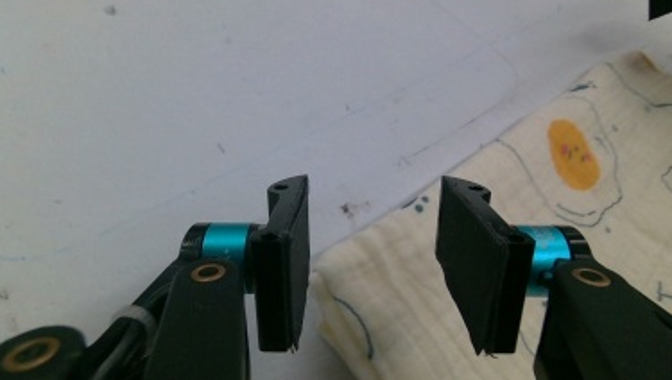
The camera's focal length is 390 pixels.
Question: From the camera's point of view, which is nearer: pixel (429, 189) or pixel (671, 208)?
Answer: Going with pixel (429, 189).

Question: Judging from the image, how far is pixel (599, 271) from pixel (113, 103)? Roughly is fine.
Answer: Approximately 18cm.

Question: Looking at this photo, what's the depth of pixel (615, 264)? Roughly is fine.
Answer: 18cm or so.

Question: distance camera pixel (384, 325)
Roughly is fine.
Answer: Depth: 13cm.

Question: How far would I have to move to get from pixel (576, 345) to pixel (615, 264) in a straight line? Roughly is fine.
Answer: Around 15cm.

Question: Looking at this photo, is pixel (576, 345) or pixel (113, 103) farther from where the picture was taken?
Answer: That's pixel (113, 103).

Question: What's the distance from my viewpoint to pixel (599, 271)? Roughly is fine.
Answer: I'd say 7cm.

